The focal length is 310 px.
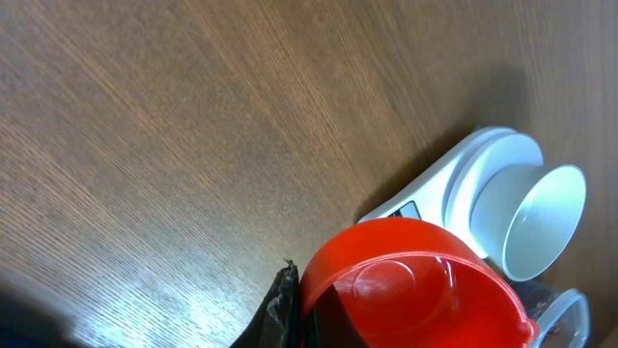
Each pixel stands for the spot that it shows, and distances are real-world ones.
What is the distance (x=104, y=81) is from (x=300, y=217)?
0.571ft

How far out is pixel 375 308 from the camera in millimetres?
112

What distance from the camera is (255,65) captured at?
222 mm

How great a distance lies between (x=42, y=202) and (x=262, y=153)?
14.3 centimetres

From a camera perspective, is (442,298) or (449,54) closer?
(442,298)

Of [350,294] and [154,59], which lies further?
[154,59]

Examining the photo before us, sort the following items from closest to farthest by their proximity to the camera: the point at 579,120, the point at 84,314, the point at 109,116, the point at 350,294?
1. the point at 350,294
2. the point at 109,116
3. the point at 84,314
4. the point at 579,120

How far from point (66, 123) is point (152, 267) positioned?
11.5 cm

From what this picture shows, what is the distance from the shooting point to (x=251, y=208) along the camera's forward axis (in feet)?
0.83

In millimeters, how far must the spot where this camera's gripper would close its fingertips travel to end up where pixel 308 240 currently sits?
195

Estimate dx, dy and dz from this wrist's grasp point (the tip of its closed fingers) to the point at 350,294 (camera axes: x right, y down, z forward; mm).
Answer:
(15, 8, 14)

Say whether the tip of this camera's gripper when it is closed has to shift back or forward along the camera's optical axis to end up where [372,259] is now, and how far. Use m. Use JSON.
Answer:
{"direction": "back", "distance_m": 0.017}

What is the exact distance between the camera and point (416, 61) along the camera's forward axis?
0.28 meters

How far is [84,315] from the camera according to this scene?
22.3 centimetres

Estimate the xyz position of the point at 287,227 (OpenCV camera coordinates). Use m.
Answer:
(-0.020, 0.046, 0.275)

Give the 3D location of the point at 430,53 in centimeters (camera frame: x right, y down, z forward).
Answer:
(11.0, -11.1, 28.5)

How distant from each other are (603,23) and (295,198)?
447 mm

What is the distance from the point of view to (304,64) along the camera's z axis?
0.778ft

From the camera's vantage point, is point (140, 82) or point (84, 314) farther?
point (84, 314)

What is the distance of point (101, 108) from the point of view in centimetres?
19.0

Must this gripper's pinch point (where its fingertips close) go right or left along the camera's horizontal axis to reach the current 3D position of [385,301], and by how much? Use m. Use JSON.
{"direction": "right", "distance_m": 0.028}

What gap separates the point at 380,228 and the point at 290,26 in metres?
0.18

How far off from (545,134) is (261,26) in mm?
394

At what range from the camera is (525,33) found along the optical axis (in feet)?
1.09

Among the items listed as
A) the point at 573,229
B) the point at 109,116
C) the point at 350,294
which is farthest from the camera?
the point at 573,229

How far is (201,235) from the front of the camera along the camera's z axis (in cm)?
24.3

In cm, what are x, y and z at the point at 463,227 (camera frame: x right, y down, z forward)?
(15.7, 5.4, 32.1)
